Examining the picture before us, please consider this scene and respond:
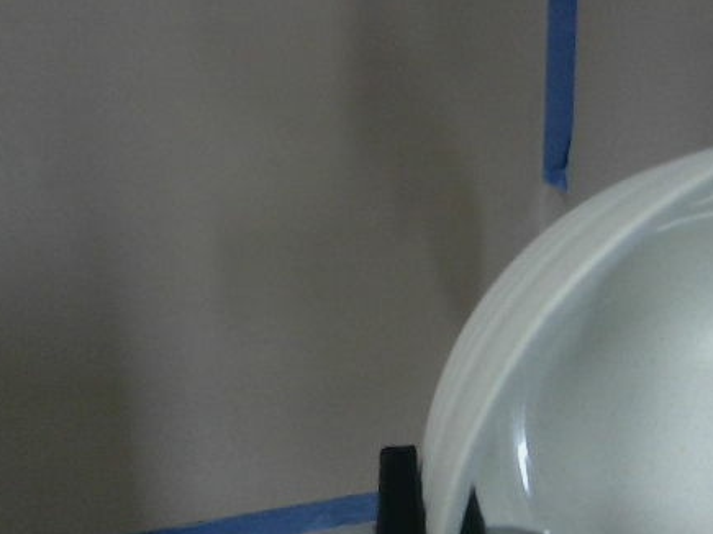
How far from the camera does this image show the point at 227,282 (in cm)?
21.4

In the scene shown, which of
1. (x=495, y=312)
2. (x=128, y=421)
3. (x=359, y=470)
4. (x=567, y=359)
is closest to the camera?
(x=495, y=312)

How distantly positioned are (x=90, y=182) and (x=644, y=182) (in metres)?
0.14

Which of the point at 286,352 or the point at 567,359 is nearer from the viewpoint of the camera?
the point at 567,359

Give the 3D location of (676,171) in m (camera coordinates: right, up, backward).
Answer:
(0.061, 0.018, -0.145)

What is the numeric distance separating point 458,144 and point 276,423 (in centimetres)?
9.8

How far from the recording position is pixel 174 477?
223 mm

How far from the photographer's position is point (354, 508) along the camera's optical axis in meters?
0.24

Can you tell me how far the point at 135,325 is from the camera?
21.1 centimetres

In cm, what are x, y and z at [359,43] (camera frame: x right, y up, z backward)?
(0.1, 6.3, -21.0)

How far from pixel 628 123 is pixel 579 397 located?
0.09 m

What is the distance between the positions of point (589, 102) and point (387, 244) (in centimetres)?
7.7

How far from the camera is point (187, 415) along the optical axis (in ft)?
0.72

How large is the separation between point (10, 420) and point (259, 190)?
0.298ft

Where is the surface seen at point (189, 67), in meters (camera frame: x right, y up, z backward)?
(-0.044, 0.053, -0.200)

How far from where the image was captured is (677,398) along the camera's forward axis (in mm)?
204

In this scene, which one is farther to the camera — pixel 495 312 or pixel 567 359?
pixel 567 359

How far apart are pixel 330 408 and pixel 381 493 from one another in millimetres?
91

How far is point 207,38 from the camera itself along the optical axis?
19.9 cm

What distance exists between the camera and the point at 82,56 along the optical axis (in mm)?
192

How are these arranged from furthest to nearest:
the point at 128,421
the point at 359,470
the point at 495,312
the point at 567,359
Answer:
1. the point at 359,470
2. the point at 128,421
3. the point at 567,359
4. the point at 495,312

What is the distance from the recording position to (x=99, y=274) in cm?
20.5

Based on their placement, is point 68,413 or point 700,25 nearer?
point 68,413
